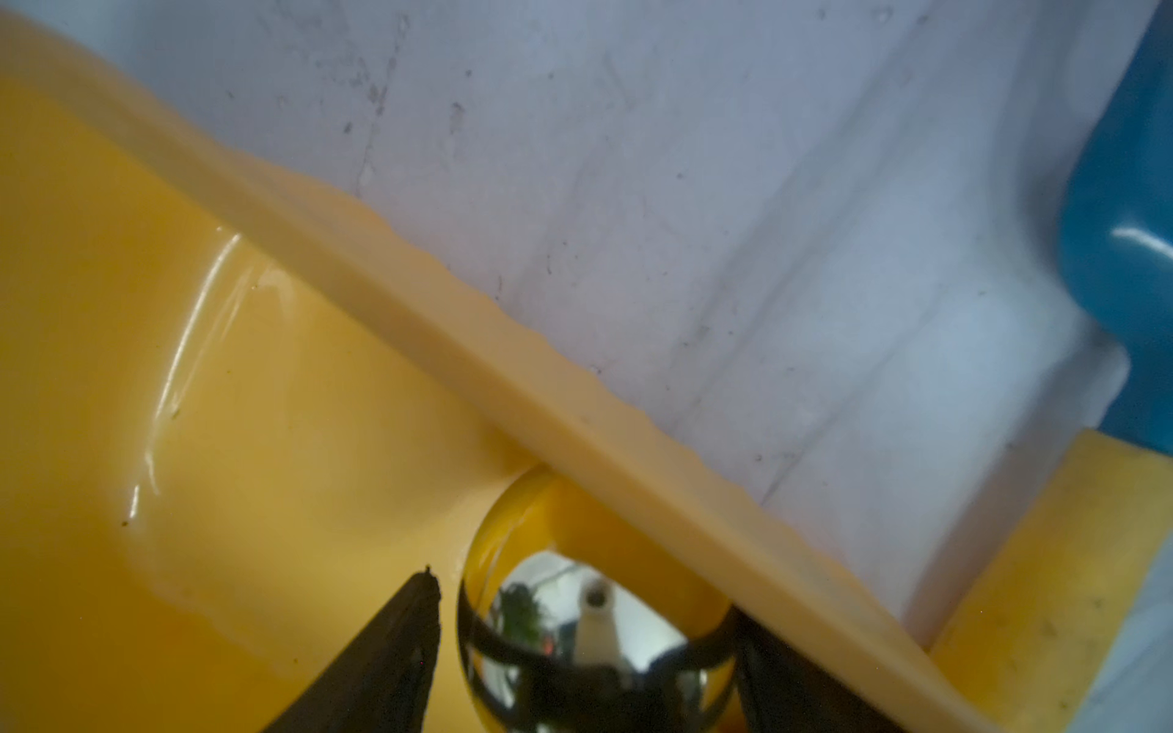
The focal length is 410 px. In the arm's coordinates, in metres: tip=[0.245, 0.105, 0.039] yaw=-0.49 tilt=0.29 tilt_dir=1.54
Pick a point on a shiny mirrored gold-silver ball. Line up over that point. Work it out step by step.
Shiny mirrored gold-silver ball: pixel (572, 660)
Where the gripper would land: (581, 594)
Error right in the picture ≈ 0.001 m
Error up in the picture ≈ 0.004 m
Picture right, in the arm's axes = (cos(yaw), sin(yaw)) = (cos(-0.49), sin(-0.49)) = (0.882, -0.471)
Picture up, in the arm's axes = (-sin(yaw), cos(yaw)) = (0.471, 0.882)
Move = error right × picture right + error up × picture up = 0.001 × (0.882, -0.471) + 0.004 × (0.471, 0.882) = (0.003, 0.003) m
New position = tip + move = (0.245, 0.105) + (0.003, 0.003) = (0.248, 0.108) m
Distance to move = √(0.003² + 0.003²) = 0.004 m
Lined up already (within 0.02 m)? 0.004 < 0.02, so yes
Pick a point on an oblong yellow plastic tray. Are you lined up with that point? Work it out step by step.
Oblong yellow plastic tray: pixel (190, 380)
Where the gripper would land: (581, 594)
Error right in the picture ≈ -0.120 m
Error up in the picture ≈ 0.039 m
Picture right, in the arm's axes = (cos(yaw), sin(yaw)) = (cos(-0.49), sin(-0.49)) = (0.882, -0.471)
Picture up, in the arm's axes = (-sin(yaw), cos(yaw)) = (0.471, 0.882)
Move = error right × picture right + error up × picture up = -0.120 × (0.882, -0.471) + 0.039 × (0.471, 0.882) = (-0.087, 0.091) m
New position = tip + move = (0.245, 0.105) + (-0.087, 0.091) = (0.158, 0.196) m
Distance to move = √((-0.087)² + 0.091²) = 0.126 m
Lined up (within 0.02 m)? 0.126 ≥ 0.02, so no
